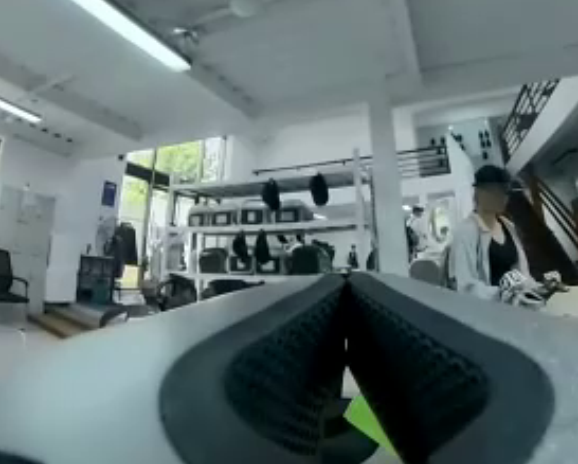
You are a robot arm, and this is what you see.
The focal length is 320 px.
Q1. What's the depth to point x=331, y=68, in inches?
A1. about 107.7 in

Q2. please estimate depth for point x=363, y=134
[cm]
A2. about 645.6 cm

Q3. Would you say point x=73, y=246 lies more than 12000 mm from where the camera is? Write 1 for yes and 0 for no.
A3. 0

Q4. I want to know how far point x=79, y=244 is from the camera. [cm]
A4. about 509.9 cm

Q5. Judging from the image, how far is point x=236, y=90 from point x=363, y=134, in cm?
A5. about 393.4 cm

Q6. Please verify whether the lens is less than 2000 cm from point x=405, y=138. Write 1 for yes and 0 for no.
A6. 1

